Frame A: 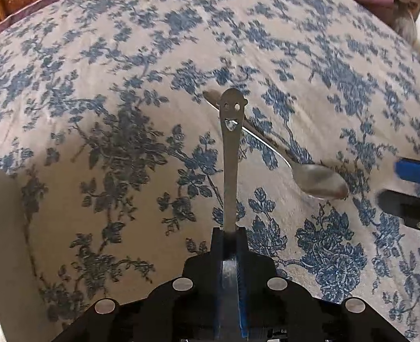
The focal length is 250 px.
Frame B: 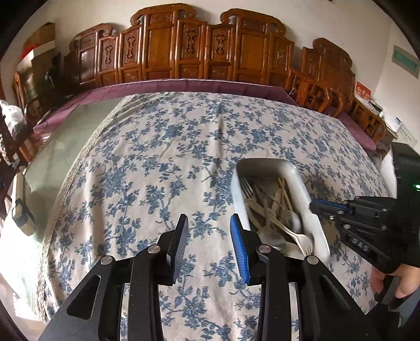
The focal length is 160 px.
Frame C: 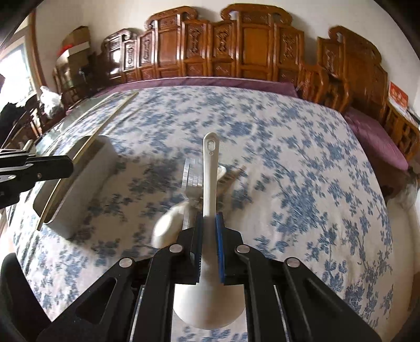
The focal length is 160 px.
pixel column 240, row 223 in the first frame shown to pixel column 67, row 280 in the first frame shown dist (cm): 12.9
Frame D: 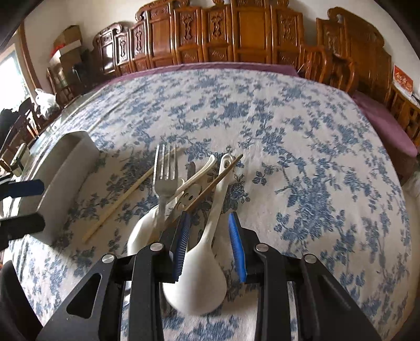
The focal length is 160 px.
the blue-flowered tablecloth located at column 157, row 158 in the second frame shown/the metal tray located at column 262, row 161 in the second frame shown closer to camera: metal tray
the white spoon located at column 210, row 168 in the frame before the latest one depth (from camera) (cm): 13.6
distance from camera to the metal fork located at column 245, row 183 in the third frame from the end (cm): 28.9
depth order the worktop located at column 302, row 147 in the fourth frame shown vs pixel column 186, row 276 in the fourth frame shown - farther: worktop located at column 302, row 147 in the fourth frame shown
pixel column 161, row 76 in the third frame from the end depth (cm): 103.1
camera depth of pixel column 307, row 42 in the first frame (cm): 25.9
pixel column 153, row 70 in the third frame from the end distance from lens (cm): 99.4
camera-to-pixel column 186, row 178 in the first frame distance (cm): 17.8
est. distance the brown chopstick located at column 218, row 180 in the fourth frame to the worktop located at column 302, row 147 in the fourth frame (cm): 14.0
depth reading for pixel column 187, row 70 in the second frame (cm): 102.4
